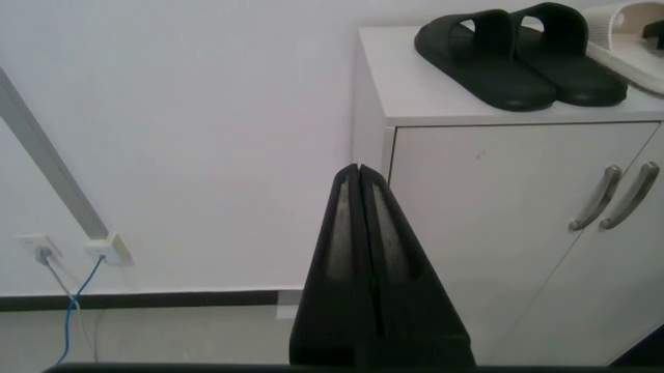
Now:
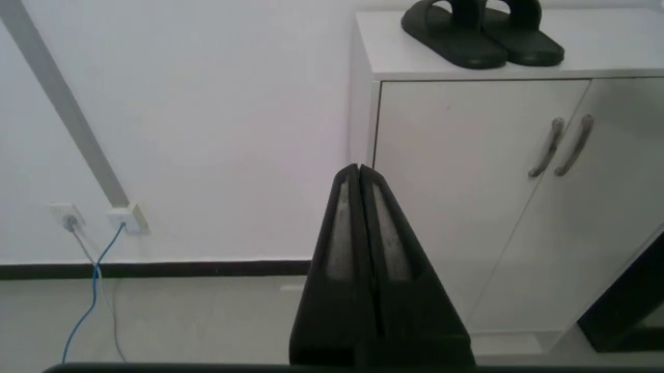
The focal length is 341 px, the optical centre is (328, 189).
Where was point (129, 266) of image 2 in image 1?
[111, 298]
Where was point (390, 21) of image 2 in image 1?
[400, 39]
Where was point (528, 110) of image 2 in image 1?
[577, 158]
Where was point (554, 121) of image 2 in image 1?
[608, 169]
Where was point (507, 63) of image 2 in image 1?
[555, 103]
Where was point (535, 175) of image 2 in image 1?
[580, 228]
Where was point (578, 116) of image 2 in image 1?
[638, 163]
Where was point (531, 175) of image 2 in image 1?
[573, 228]
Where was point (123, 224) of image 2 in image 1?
[103, 256]
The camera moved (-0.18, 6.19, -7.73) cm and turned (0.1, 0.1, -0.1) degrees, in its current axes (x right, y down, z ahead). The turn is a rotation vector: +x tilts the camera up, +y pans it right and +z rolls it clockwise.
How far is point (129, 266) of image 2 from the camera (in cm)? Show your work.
Match in image 1: (111, 298)
Lens distortion: small
Without the rotation = (111, 298) rotated by (-0.1, -0.1, 0.1) degrees = (110, 298)
Shift in y = 298 - 266 = 32 px
Pixels from centre = 298 - 189 = 109 px
Depth = (focal length * move down - pixels from centre * move ahead) / shift = (341 * 6.19 - 109 * (-7.73)) / 32 = (2110.79 - (-842.57)) / 32 = 2953.36 / 32 = 92.3 cm
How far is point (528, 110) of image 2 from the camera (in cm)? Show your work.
Match in image 1: (577, 158)
Lens distortion: small
Without the rotation = (577, 158) rotated by (-0.1, -0.1, 0.1) degrees = (576, 159)
Shift in y = 159 - 110 = 49 px
Pixels from centre = 159 - 189 = -30 px
Depth = (focal length * move down - pixels from centre * move ahead) / shift = (341 * 6.19 - (-30) * (-7.73)) / 49 = (2110.79 - 231.9) / 49 = 1878.89 / 49 = 38.3 cm
